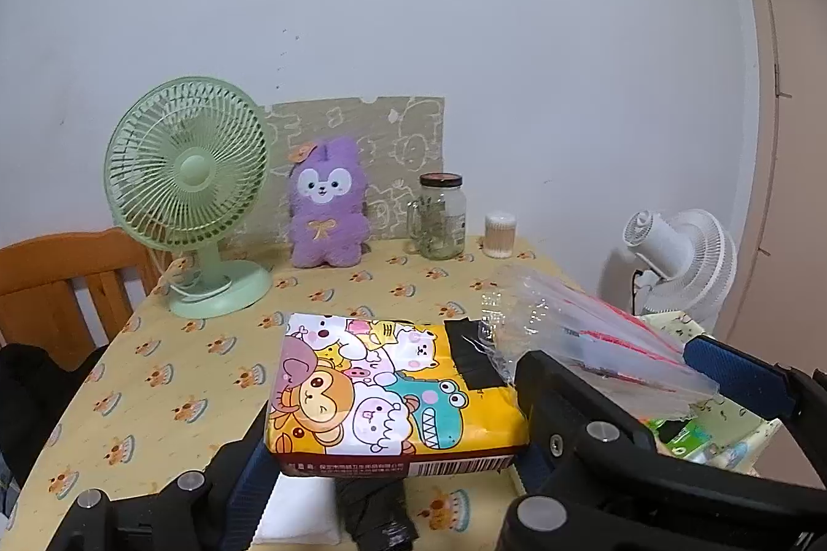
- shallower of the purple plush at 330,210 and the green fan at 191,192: green fan
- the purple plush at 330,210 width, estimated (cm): 13
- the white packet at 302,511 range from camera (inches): 9
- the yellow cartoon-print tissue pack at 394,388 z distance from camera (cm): 11
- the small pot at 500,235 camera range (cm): 64
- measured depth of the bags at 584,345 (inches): 4
